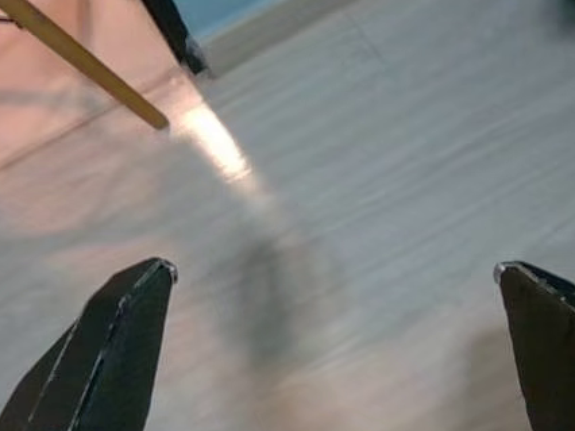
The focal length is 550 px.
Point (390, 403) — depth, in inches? Roughly 21.9 inches.
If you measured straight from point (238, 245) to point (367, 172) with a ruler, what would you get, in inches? They're about 7.1 inches apart.
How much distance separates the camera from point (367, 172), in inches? Approximately 26.6 inches.
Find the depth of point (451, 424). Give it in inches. 21.1 inches or so.
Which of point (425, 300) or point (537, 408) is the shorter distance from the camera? That's point (537, 408).
